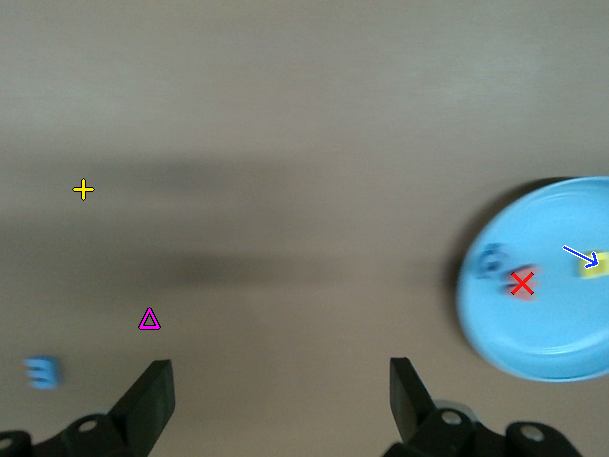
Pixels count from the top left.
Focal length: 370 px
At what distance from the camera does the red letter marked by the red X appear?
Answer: 342 mm
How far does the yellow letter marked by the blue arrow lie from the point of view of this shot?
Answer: 331 mm
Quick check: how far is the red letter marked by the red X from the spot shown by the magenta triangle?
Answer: 368 mm
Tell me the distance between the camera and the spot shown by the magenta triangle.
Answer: 378 mm
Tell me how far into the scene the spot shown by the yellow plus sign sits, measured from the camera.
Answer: 344 mm
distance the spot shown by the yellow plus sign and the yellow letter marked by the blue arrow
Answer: 478 mm
